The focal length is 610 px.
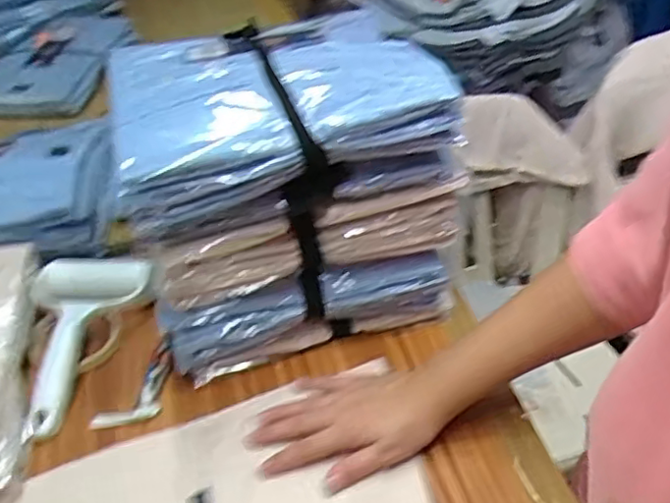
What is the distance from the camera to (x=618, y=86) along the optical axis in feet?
3.735

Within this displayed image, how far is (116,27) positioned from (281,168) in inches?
31.76

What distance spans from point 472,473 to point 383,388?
0.095 m

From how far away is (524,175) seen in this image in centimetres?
116.6

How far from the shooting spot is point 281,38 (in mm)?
538

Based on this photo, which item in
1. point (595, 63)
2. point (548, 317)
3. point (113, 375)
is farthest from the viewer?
point (595, 63)

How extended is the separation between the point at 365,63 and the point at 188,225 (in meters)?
0.187

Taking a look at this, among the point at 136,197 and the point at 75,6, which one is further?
the point at 75,6

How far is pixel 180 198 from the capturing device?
0.433 m

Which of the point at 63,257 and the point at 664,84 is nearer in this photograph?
the point at 63,257

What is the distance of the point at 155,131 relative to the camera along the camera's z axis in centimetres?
44.6

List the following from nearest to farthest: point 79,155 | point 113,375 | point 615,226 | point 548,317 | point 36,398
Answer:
point 615,226 → point 548,317 → point 36,398 → point 113,375 → point 79,155

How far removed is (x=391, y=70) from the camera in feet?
1.540

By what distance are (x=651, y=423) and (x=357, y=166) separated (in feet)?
0.972

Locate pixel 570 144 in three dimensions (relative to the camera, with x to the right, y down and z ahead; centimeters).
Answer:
(43.7, -19.8, 113.4)

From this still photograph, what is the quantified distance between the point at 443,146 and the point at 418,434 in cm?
22.6

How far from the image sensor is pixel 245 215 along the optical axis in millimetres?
472

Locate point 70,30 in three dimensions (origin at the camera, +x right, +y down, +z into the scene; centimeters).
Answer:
(-44.1, -36.8, 102.9)

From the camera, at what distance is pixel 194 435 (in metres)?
0.522

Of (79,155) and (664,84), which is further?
(664,84)

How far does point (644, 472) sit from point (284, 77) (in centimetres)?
36.2

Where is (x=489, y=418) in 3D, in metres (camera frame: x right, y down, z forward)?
(0.132, 0.142, 0.519)

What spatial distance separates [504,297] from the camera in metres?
1.309
